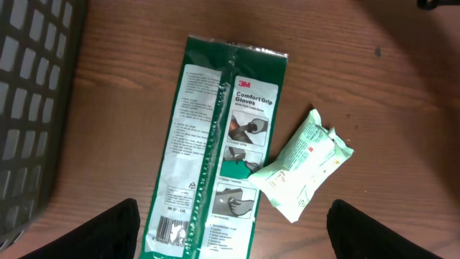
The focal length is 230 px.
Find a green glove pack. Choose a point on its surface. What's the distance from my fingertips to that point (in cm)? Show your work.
Where the fingertips would meet: pixel (229, 212), depth ≈ 9.5 cm
Green glove pack: pixel (200, 226), depth ≈ 28.2 cm
Ahead = object depth - fingertip depth = 28.2 - 9.5 = 18.7 cm
Right of the fingertips ≈ -3.8 cm
Down from the fingertips ≈ 8.3 cm
Straight-line distance = √(ahead² + right² + down²) = √(18.7² + (-3.8)² + 8.3²) = 20.8 cm
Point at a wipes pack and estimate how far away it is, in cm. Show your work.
Pixel: (315, 152)
Edge pixels: (270, 201), (335, 132)
Size in the image = √((335 - 270)² + (201 - 132)²) = 95 px
Actual size ≈ 12.3 cm
Depth = focal length × actual size / size in the image = 230 × 12.3 / 95 = 29.8 cm
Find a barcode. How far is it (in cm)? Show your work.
Pixel: (171, 230)
Edge pixels: (157, 228), (185, 234)
Size in the image = √((185 - 157)² + (234 - 228)²) = 29 px
Actual size ≈ 3.4 cm
Depth = focal length × actual size / size in the image = 230 × 3.4 / 29 = 27.0 cm
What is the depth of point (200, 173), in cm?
28.8
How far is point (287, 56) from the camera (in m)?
0.323
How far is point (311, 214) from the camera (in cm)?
31.3
